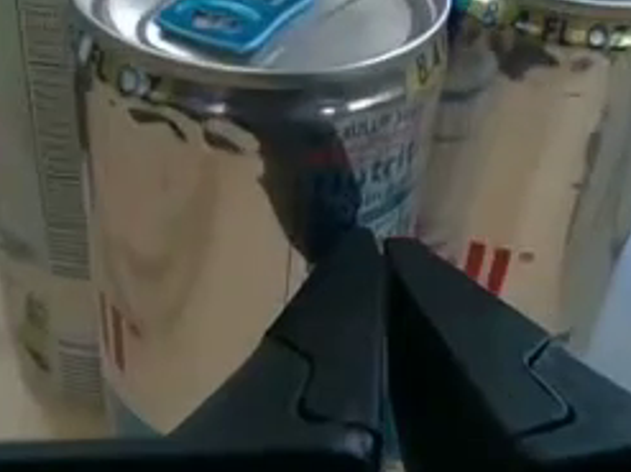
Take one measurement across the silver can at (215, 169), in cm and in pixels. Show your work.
True size ≈ 5.0 cm
Endpoints: (91, 179), (425, 154)
Apparent size = sqrt((425 - 91)^2 + (179 - 154)^2) = 335 px
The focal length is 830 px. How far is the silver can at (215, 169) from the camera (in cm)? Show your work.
Depth = focal length * true size / apparent size = 830 * 5.0 / 335 = 12.4 cm
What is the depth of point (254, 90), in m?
0.106
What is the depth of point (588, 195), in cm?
13.6
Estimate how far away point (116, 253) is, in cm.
12.8
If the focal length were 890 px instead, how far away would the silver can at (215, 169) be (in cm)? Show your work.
Depth = focal length * true size / apparent size = 890 * 5.0 / 335 = 13.3 cm
